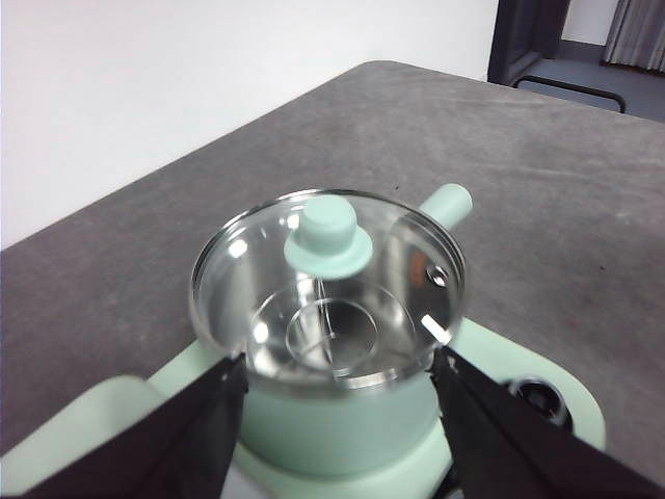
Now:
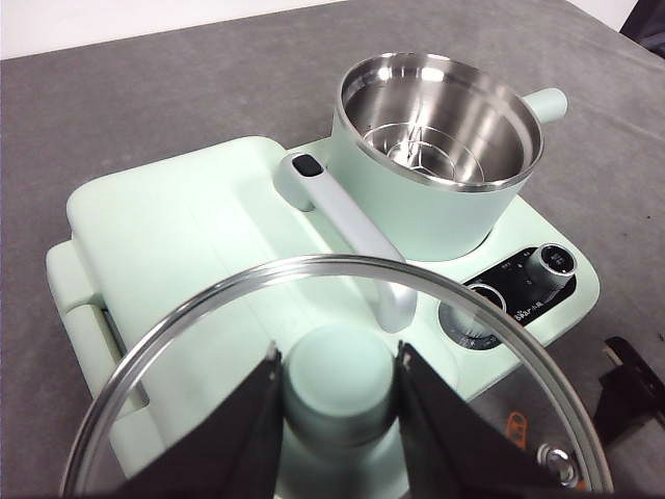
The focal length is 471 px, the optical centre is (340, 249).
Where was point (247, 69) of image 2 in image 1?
[114, 258]
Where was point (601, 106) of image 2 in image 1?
[501, 162]
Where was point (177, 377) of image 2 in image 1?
out of view
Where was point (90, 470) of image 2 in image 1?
moved
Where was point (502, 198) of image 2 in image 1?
hidden
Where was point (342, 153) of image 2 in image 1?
hidden
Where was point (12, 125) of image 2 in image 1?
out of view
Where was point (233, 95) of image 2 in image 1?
[100, 297]
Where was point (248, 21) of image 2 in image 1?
[107, 201]
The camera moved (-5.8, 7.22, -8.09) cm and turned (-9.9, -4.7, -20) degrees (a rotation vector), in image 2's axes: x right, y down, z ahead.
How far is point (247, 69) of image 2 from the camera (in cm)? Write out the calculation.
Match in image 1: (114, 258)
Lens distortion: small
Without the rotation = (114, 258) rotated by (9.9, 4.7, 20) degrees = (179, 108)
Shift in x = 179 - 247 = -68 px
Pixels from centre = 179 - 340 = -161 px
Depth = (focal length * move right - pixels from centre * move ahead) / shift = (471 * (-5.8) - (-161) * (-8.09)) / (-68) = (-2731.8 - 1302.49) / (-68) = -4034.29 / (-68) = 59.3 cm
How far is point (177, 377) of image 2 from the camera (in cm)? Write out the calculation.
Match in image 1: out of view, so can't triangulate
Depth by eye: about 25.5 cm
